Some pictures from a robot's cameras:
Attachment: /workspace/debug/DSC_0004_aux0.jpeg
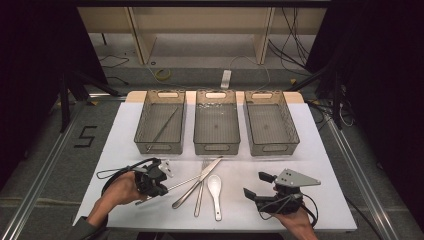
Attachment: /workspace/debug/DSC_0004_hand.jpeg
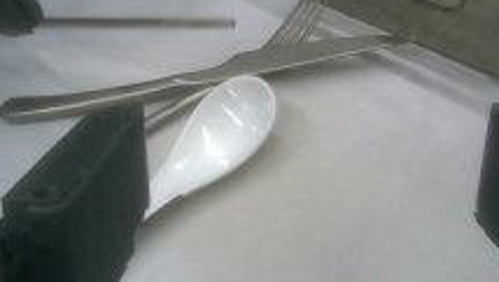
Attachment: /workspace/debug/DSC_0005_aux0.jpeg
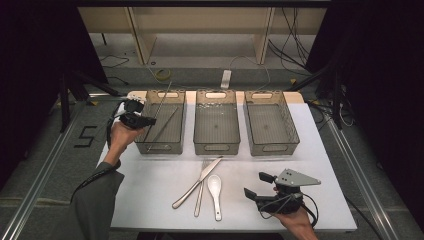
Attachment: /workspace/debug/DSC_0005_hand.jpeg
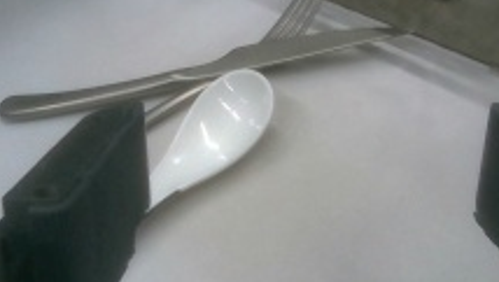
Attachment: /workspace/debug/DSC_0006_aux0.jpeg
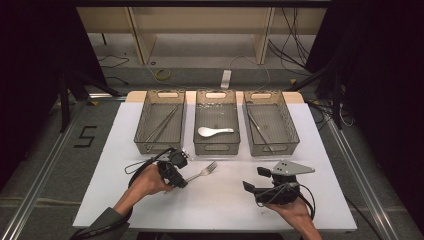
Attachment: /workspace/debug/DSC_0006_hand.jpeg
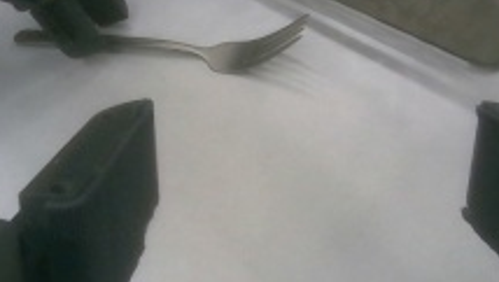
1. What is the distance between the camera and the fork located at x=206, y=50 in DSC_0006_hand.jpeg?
27.5cm
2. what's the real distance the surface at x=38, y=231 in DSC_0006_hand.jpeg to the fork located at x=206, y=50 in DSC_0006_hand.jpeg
21.7cm
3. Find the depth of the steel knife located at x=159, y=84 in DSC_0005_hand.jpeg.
27.6cm
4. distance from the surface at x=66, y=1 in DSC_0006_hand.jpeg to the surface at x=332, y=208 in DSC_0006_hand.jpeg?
17.0cm
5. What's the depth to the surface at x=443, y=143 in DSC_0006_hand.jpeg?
21.7cm
